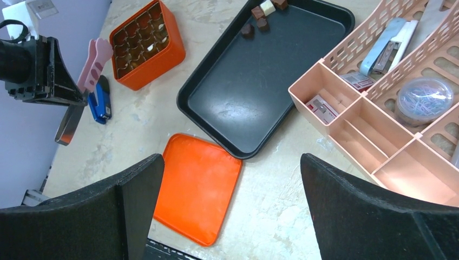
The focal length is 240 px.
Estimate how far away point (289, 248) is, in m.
0.38
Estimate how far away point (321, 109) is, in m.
0.40
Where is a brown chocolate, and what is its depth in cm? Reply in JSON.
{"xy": [247, 31], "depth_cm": 51.5}
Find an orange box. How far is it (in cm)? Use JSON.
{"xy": [145, 40], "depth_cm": 60.7}
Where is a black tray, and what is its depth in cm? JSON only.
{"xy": [235, 100], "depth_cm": 49.6}
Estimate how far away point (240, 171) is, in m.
0.45
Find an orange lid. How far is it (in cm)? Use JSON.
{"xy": [201, 168], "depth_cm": 48.3}
